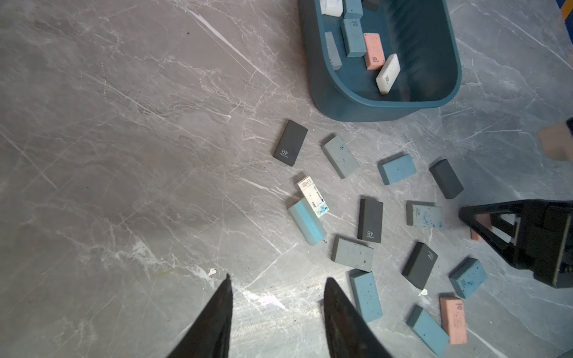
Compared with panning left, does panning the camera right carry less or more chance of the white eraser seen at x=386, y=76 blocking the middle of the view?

more

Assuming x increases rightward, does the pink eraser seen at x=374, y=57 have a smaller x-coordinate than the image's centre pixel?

no

